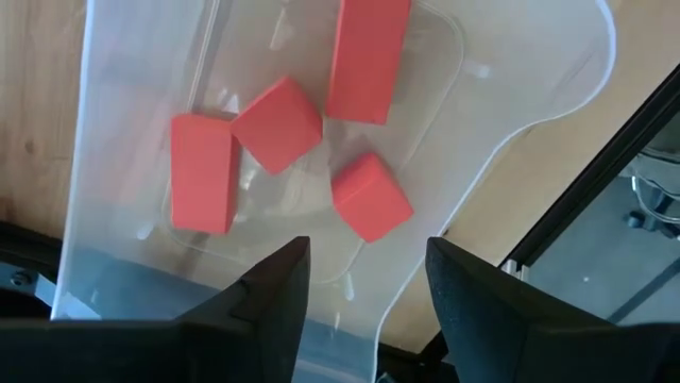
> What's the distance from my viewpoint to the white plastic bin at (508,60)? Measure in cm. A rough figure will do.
~18 centimeters.
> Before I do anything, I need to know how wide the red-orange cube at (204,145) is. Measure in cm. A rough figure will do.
~3 centimeters.
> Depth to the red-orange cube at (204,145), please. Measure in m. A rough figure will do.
~0.16 meters.
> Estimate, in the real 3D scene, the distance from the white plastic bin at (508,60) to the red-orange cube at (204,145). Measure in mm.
~159 millimeters.
